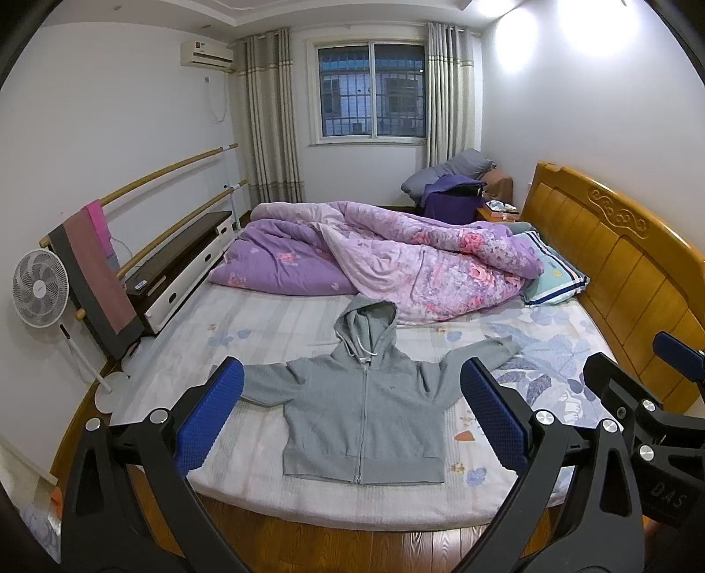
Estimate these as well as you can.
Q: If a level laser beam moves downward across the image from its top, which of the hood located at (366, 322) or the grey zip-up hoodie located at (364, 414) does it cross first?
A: The hood.
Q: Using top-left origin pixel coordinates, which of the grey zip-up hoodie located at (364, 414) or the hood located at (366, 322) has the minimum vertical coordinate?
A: The hood.
